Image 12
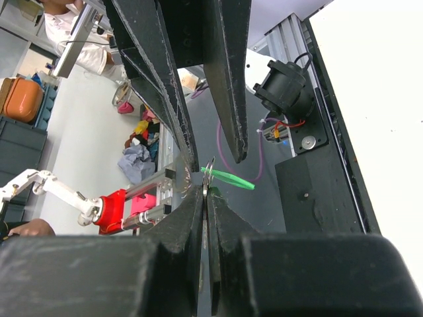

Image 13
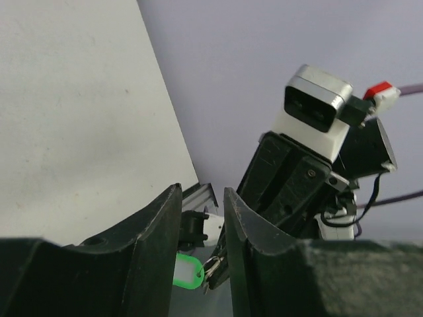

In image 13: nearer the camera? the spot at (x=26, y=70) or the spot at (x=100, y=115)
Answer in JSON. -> {"result": "spot at (x=26, y=70)"}
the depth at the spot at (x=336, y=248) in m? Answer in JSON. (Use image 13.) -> {"result_m": 0.033}
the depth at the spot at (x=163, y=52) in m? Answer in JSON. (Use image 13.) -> {"result_m": 0.885}
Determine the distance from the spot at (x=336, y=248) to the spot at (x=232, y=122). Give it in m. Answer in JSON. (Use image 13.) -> {"result_m": 0.814}
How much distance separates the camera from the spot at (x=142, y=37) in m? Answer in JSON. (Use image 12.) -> {"result_m": 0.110}
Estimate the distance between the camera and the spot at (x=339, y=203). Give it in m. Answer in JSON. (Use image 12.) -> {"result_m": 0.450}
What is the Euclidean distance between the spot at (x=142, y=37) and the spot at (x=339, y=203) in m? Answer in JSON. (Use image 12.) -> {"result_m": 0.445}
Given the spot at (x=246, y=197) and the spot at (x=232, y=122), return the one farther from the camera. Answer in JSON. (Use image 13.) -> {"result": "spot at (x=232, y=122)"}
